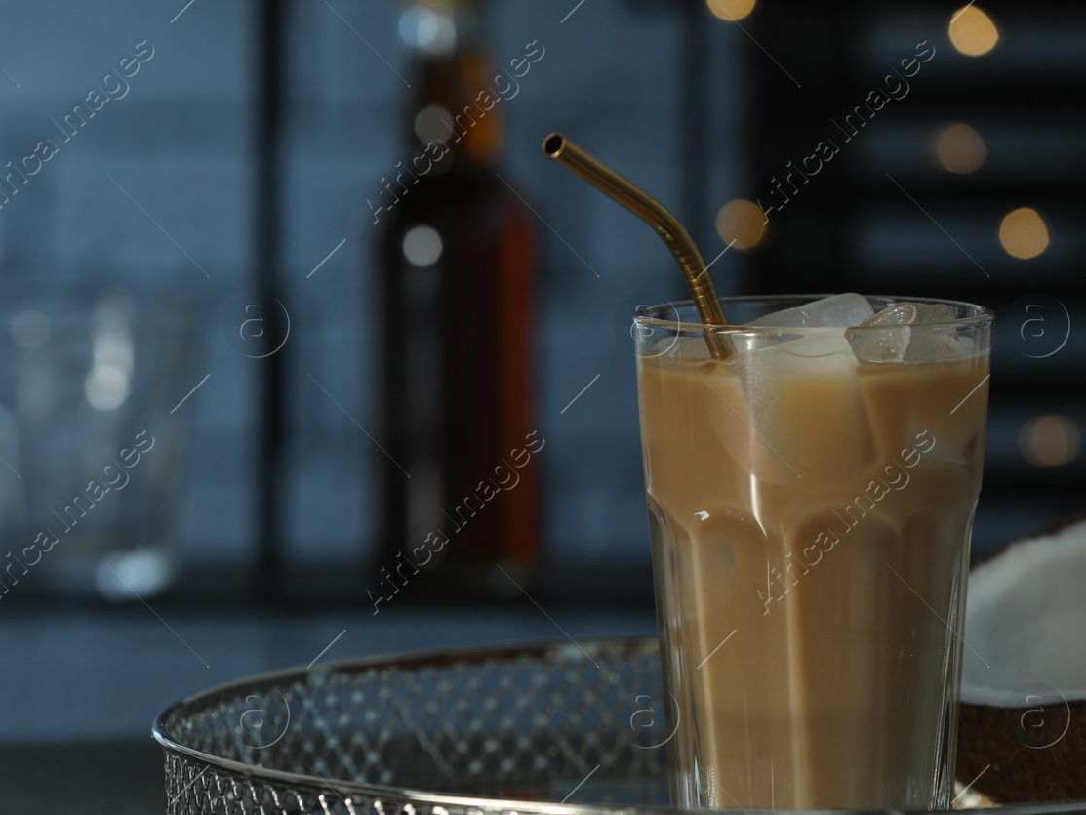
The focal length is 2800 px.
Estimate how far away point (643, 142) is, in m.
1.377
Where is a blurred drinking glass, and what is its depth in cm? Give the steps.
Position in the image: (69, 439)
Endpoints: (66, 299), (76, 589)
Size in pixels = sqrt((76 - 66)**2 + (589 - 299)**2) = 290 px
Real size ~ 11.3 cm
Depth = focal length * real size / size in pixels = 2800 * 11.3 / 290 = 109.1 cm
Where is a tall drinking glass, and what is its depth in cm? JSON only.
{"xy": [816, 564], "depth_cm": 65.5}
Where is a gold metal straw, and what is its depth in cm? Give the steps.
Position in the image: (657, 225)
Endpoints: (561, 135), (732, 353)
Size in pixels = sqrt((732 - 561)**2 + (353 - 135)**2) = 277 px
Real size ~ 6.4 cm
Depth = focal length * real size / size in pixels = 2800 * 6.4 / 277 = 64.7 cm
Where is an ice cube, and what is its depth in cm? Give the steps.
Position in the image: (807, 409)
Endpoints: (791, 338), (823, 478)
Size in pixels = sqrt((823 - 791)**2 + (478 - 338)**2) = 144 px
Real size ~ 3.3 cm
Depth = focal length * real size / size in pixels = 2800 * 3.3 / 144 = 64.2 cm
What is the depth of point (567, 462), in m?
1.392
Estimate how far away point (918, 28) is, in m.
1.333
